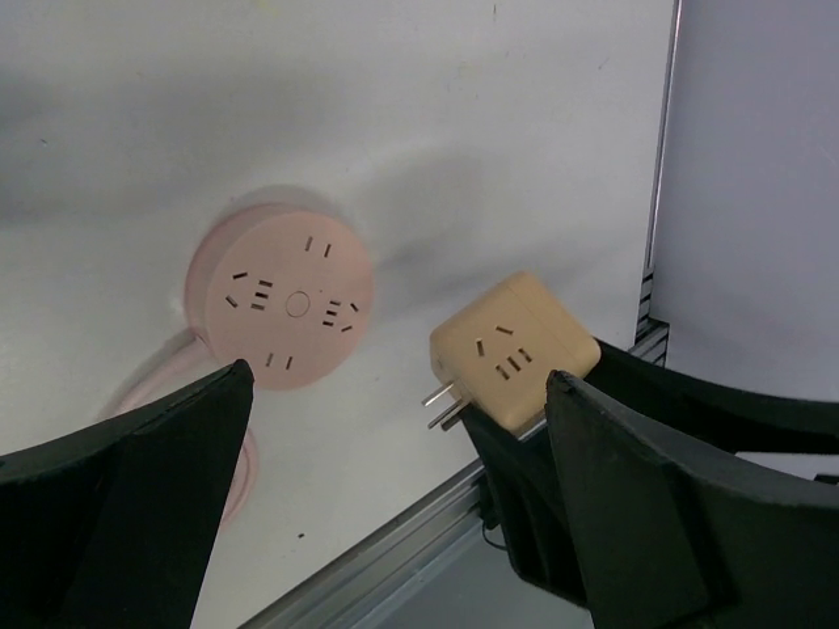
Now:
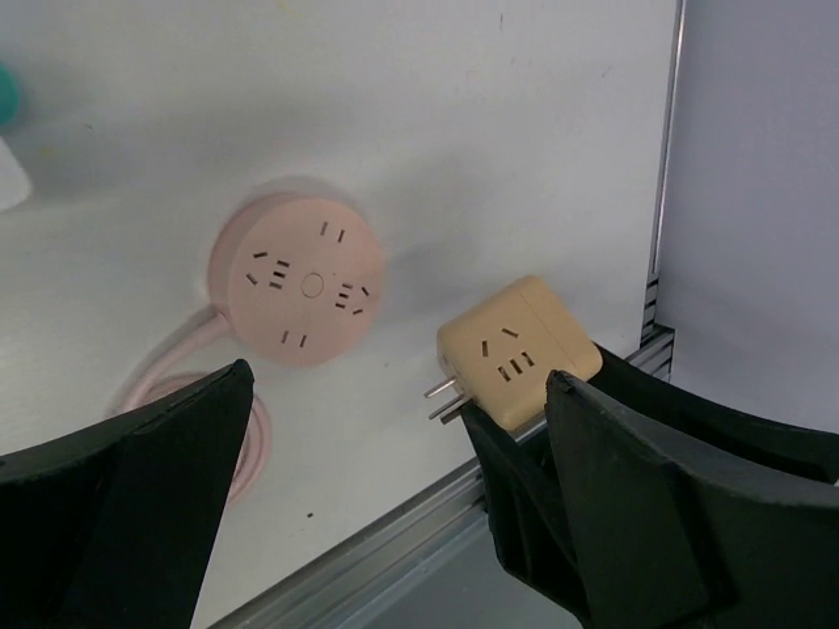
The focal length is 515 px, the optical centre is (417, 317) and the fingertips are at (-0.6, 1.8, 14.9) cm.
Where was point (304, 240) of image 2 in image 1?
[288, 257]
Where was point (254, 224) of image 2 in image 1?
[233, 242]
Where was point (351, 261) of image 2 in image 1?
[339, 276]
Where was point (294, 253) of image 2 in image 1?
[277, 272]
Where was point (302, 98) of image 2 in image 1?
[282, 100]
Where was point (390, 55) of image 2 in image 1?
[377, 50]
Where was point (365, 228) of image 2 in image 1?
[352, 239]
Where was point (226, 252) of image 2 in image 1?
[203, 272]
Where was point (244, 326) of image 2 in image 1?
[225, 351]
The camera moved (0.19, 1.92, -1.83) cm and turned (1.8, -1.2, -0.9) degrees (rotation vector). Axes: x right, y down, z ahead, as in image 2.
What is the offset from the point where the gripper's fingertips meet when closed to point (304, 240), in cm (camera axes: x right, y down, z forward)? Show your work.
In image 1: (288, 257)
Lens distortion: small
Without the rotation = (288, 257) rotated by (-1.8, 1.2, 0.9) degrees = (301, 272)
Parallax in y = 272 - 240 = 32 px
Pixels from centre = 272 - 317 = -45 px
Depth = (focal length * move down - pixels from centre * move ahead) / parallax = (515 * 1.92 - (-45) * (-1.83)) / 32 = (988.8 - 82.35) / 32 = 906.45 / 32 = 28.3 cm
Right of the camera = (x - centre x) * depth / focal length = (304 - 417) * 28.3 / 515 = -6.2 cm
Down from the camera = (y - centre y) * depth / focal length = (240 - 317) * 28.3 / 515 = -4.2 cm
Offset = (right, down, depth) - fingertips = (-6.2, -4.2, 28.3) - (-0.6, 1.8, 14.9) = (-5.6, -6.0, 13.4) cm
Between the fingers? no
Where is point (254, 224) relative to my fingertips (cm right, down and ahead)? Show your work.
In image 1: (233, 242)
Lens distortion: small
Without the rotation = (233, 242) rotated by (-1.8, 1.2, 0.9) degrees = (247, 256)
Parallax in y = 256 - 224 = 32 px
Pixels from centre = 256 - 317 = -61 px
Depth = (focal length * move down - pixels from centre * move ahead) / parallax = (515 * 1.92 - (-61) * (-1.83)) / 32 = (988.8 - 111.63) / 32 = 877.17 / 32 = 27.4 cm
Right of the camera = (x - centre x) * depth / focal length = (254 - 417) * 27.4 / 515 = -8.7 cm
Down from the camera = (y - centre y) * depth / focal length = (224 - 317) * 27.4 / 515 = -4.9 cm
Offset = (right, down, depth) - fingertips = (-8.7, -4.9, 27.4) - (-0.6, 1.8, 14.9) = (-8.1, -6.7, 12.5) cm
Between the fingers? no
